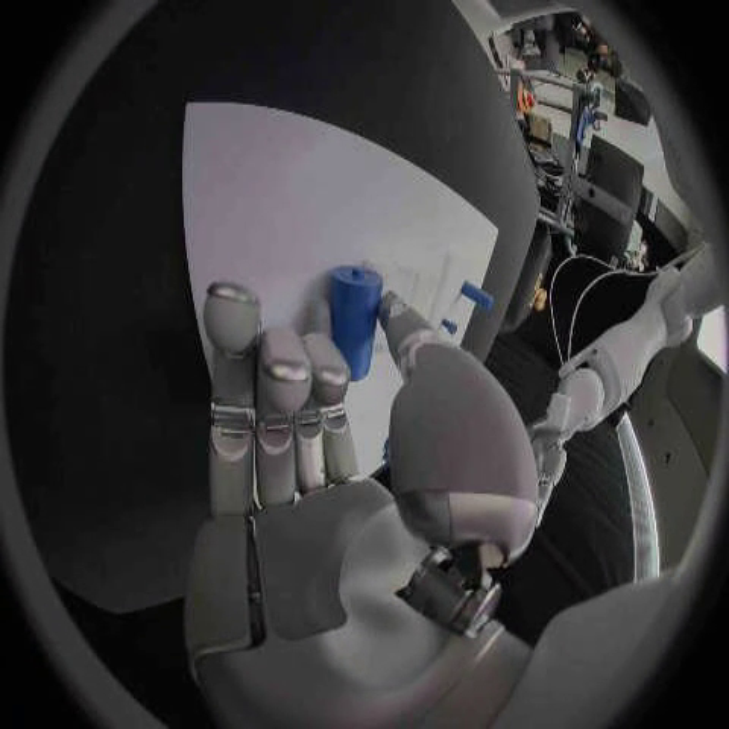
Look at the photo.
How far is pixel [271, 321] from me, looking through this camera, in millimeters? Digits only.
116
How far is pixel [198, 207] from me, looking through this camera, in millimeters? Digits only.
65
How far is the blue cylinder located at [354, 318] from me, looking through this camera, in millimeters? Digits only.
123
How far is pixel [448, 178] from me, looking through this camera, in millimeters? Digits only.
150
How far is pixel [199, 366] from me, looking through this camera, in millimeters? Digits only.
101
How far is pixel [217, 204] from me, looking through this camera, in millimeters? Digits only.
70
